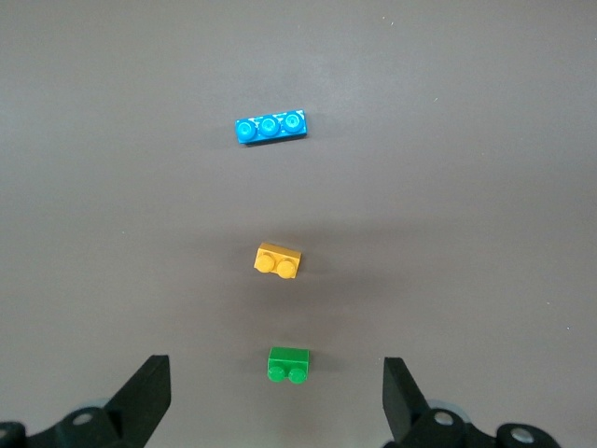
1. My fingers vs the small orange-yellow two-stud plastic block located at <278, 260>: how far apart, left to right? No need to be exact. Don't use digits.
Two centimetres to the left
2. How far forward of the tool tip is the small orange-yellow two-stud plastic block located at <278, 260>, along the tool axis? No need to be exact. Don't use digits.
Thirty-six centimetres
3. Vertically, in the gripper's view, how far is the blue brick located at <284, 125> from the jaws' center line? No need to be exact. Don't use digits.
Seventeen centimetres up
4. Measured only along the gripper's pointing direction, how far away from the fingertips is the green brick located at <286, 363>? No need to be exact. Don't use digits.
Thirty-eight centimetres
